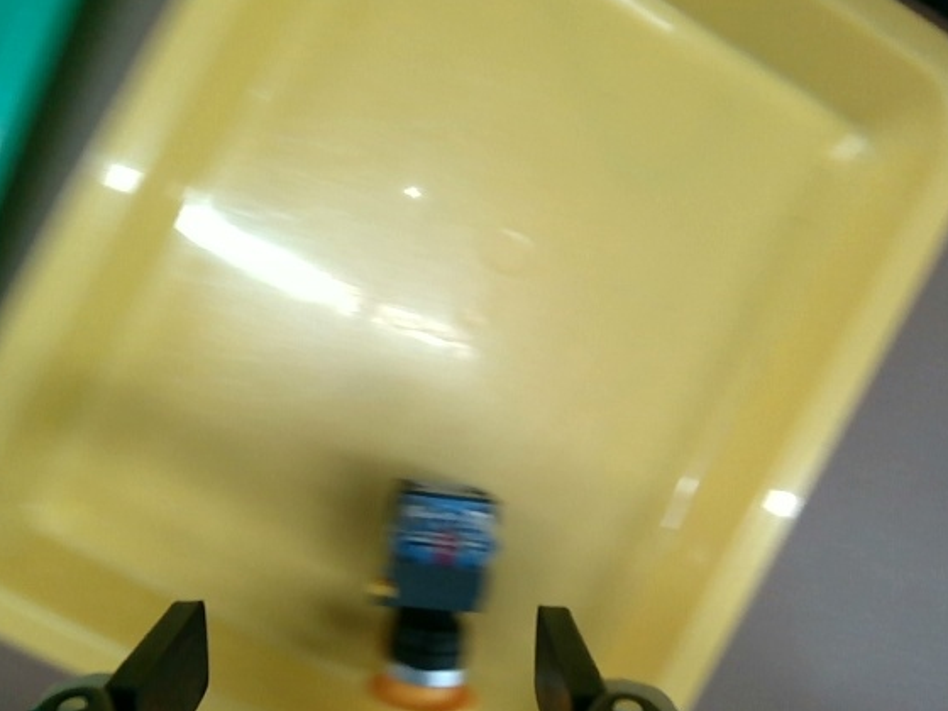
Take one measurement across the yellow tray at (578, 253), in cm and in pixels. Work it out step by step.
Physical size ~ 26.9 cm
Edges: (101, 133), (798, 506)
Size in the image = sqrt((798 - 101)**2 + (506 - 133)**2) = 791 px
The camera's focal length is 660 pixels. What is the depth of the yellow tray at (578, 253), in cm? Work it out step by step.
Depth = focal length * physical size / size in the image = 660 * 26.9 / 791 = 22.4 cm
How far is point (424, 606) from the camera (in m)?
0.223
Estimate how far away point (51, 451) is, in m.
0.229
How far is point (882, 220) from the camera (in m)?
0.245
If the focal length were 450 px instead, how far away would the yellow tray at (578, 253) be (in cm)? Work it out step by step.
Depth = focal length * physical size / size in the image = 450 * 26.9 / 791 = 15.3 cm
